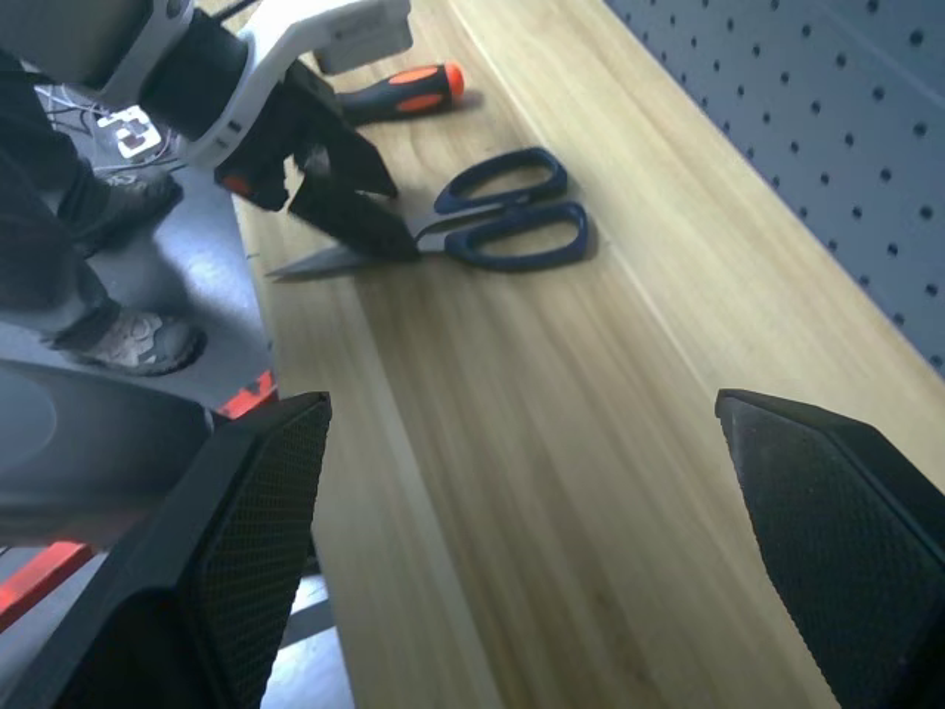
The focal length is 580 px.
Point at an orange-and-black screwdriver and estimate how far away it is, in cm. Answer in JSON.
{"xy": [428, 89], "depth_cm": 36.5}
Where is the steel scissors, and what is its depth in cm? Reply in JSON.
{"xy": [461, 225], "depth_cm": 33.2}
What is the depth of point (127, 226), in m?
1.202
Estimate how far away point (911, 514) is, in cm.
6.2
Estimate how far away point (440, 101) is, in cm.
37.3
